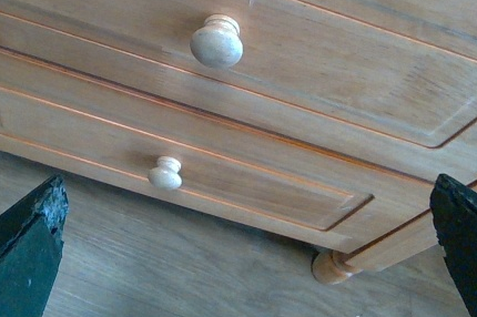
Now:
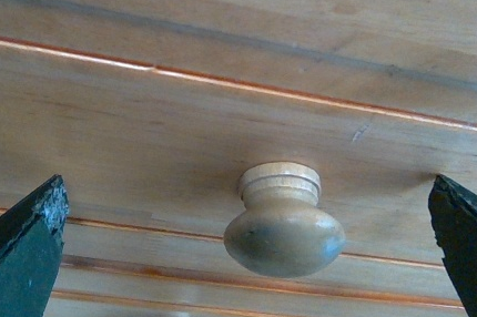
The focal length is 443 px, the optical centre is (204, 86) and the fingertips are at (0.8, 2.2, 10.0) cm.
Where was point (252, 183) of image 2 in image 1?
[207, 22]
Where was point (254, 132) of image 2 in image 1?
out of view
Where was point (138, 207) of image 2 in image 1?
[156, 41]
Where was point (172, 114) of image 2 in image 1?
out of view
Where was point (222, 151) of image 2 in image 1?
[194, 5]
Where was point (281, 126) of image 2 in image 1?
out of view
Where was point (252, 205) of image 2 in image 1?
[203, 27]
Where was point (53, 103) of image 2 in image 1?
out of view
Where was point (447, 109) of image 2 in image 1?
out of view
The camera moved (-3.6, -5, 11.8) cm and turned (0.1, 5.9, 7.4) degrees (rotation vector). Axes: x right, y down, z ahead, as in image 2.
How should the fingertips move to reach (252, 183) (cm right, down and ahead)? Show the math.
Same point in image 1: (207, 22)
Lens distortion: small
Without the rotation = (207, 22) rotated by (-0.1, -5.9, -7.4) degrees = (153, 26)
Parallax in y = 26 - 183 = -157 px
Pixels from centre = 26 - 86 = -60 px
Depth = (focal length * move down - pixels from centre * move ahead) / parallax = (443 * (-5) - (-60) * 11.8) / (-157) = (-2215 - (-708)) / (-157) = -1507 / (-157) = 9.6 cm
Right of the camera = (x - centre x) * depth / focal length = (252 - 204) * 9.6 / 443 = 1.0 cm
Down from the camera = (y - centre y) * depth / focal length = (183 - 86) * 9.6 / 443 = 2.1 cm
From the fingertips = (right, down, depth) - fingertips = (1.0, 2.1, 9.6) - (0.8, 2.2, 10.0) = (0.2, -0.1, -0.4) cm
Between the fingers? yes
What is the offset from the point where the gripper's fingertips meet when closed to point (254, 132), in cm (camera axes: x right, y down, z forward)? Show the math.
Same point in image 1: out of view, so can't triangulate
Depth: about 8.9 cm
Right of the camera = (x - centre x) * depth / focal length = (254 - 204) * 8.9 / 443 = 1.0 cm
Down from the camera = (y - centre y) * depth / focal length = (132 - 86) * 8.9 / 443 = 0.9 cm
From the fingertips = (right, down, depth) - fingertips = (1.0, 0.9, 8.9) - (0.8, 2.2, 10.0) = (0.2, -1.3, -1.1) cm
Between the fingers? maybe
